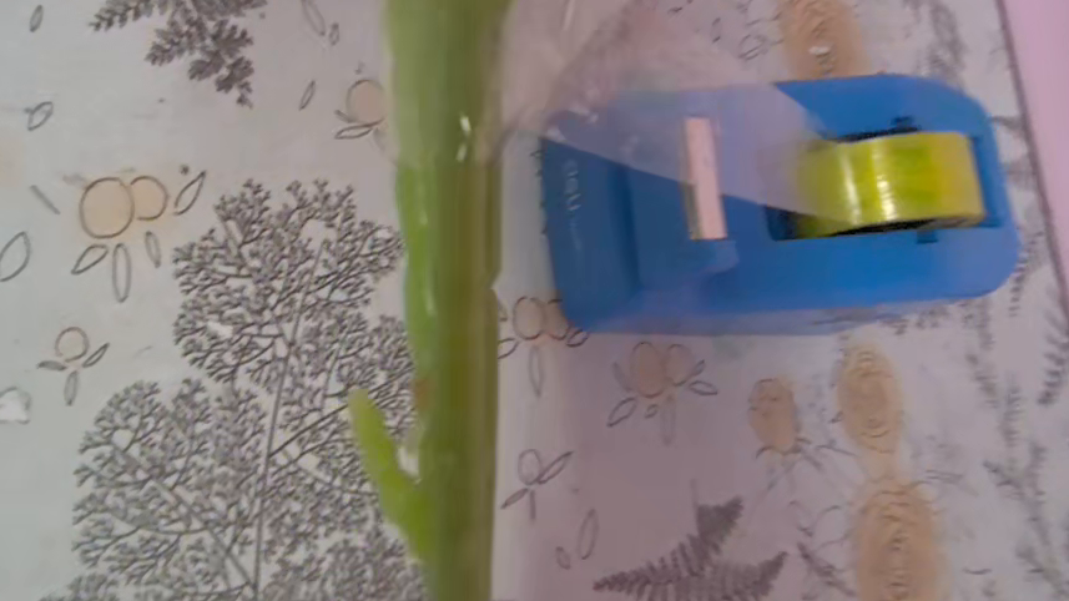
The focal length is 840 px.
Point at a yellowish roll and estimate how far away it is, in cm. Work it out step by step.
Pixel: (906, 176)
Endpoints: (800, 190), (977, 174)
Span in the image = sqrt((977 - 800)^2 + (190 - 174)^2) = 178 px
Real span: about 4.0 cm
Depth = focal length * real span / span in the image = 840 * 4.0 / 178 = 18.9 cm
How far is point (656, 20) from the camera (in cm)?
24.5
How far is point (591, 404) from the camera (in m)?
0.206
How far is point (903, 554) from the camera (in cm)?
24.5
